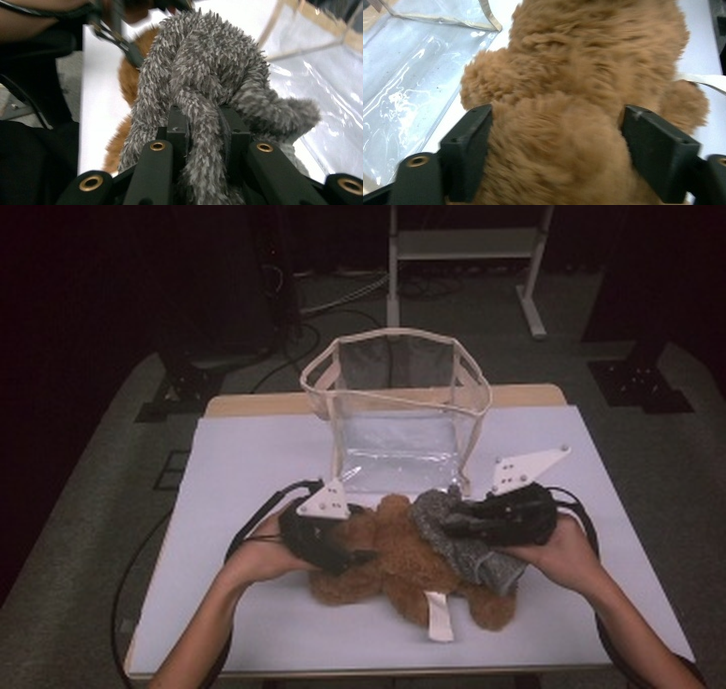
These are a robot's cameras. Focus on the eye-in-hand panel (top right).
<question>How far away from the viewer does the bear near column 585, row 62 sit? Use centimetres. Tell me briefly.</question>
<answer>About 12.0 centimetres.</answer>
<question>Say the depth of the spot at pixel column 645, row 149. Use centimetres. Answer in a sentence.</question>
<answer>I'd say 8.5 centimetres.</answer>
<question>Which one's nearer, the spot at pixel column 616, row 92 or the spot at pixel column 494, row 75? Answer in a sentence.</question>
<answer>The spot at pixel column 616, row 92 is closer.</answer>
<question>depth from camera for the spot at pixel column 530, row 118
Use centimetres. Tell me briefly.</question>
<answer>Roughly 9.5 centimetres.</answer>
